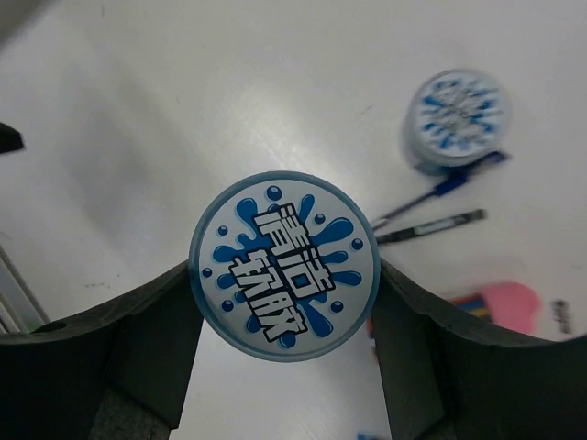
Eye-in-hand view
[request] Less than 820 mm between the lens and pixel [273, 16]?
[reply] Yep
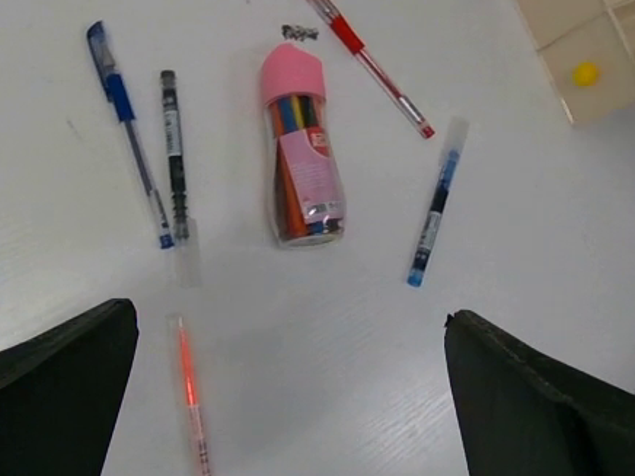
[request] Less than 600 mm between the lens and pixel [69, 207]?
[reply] Yep
